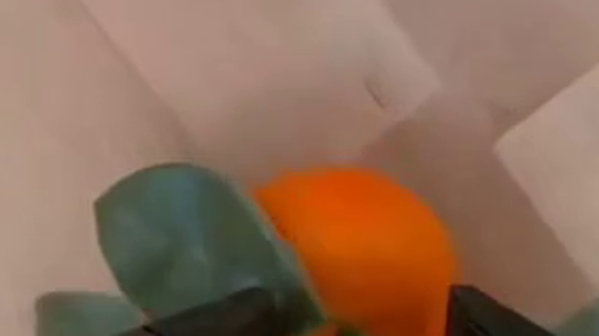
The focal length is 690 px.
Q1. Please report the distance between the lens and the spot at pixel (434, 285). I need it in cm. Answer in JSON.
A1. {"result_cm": 11.7}

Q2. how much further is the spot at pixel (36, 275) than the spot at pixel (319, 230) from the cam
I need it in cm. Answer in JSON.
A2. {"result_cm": 3.1}

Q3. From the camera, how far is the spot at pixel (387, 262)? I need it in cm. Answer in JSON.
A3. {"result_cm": 11.4}

